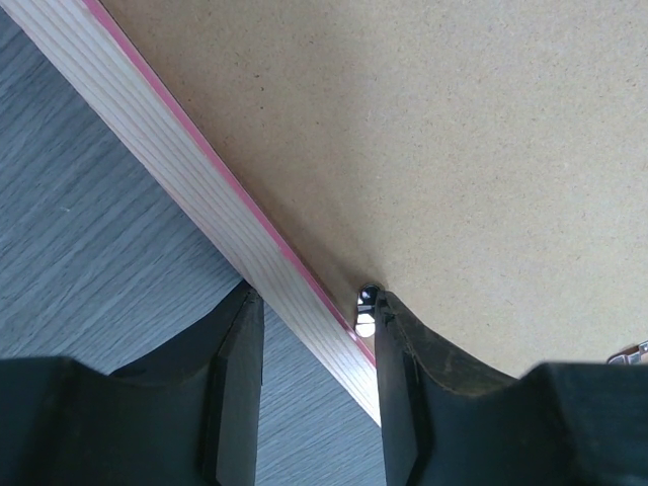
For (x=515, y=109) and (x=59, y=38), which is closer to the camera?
(x=59, y=38)

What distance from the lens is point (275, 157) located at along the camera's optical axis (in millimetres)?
129

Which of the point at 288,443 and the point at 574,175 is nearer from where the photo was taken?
the point at 574,175

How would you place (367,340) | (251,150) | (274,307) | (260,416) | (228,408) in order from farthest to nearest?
(260,416), (367,340), (274,307), (251,150), (228,408)

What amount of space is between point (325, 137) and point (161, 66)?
0.154 ft

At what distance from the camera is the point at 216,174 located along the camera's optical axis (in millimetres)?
120

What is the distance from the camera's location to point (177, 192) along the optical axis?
122 millimetres

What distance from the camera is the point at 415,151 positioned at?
133 millimetres

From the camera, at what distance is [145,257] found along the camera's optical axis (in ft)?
0.472

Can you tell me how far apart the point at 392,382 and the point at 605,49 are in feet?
0.371

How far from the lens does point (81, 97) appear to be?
0.378ft

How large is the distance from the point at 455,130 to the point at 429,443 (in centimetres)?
9.6

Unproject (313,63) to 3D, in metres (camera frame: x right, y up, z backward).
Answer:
(-0.003, 0.048, -0.116)

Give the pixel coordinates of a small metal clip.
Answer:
(367, 311)

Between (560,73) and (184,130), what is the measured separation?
0.108m

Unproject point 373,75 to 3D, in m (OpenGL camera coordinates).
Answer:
(0.014, 0.046, -0.119)

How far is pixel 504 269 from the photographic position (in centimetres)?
16.4

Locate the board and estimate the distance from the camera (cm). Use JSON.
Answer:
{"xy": [635, 350], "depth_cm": 20.4}

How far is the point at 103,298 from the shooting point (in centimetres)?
15.0
